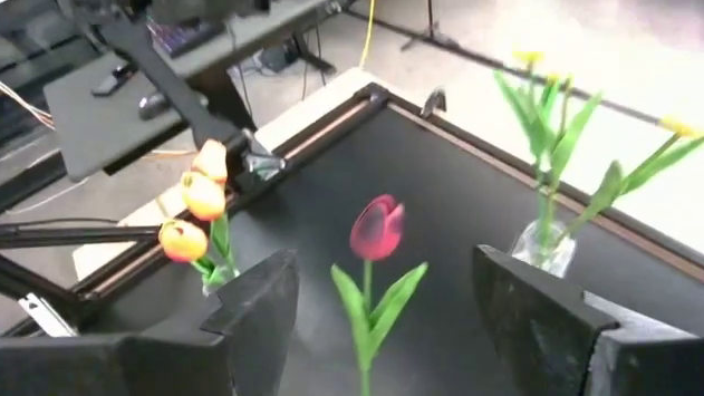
Operator: The maroon tulip at (x=377, y=225) is how far from the camera? In centimeters, please.
Robot: Estimated at 24.3 cm.
Operator: closer one? point (x=383, y=127) / point (x=349, y=329)
Robot: Should be point (x=349, y=329).
Operator: Determine the distance from point (x=57, y=359) to point (x=350, y=364). In centimeters, please.
Robot: Close to 50.3 cm.
Operator: How far from the camera would you say point (x=57, y=359) is? In centimeters, please.
Robot: Roughly 3.4 cm from the viewpoint.
Operator: Identify whichever of point (x=581, y=46) and point (x=350, y=364) lies farther from the camera.
Robot: Farther: point (x=581, y=46)
Operator: Please estimate how far point (x=106, y=86) lies from the maroon tulip at (x=377, y=225). In centimeters, please.
Robot: roughly 116.9 cm
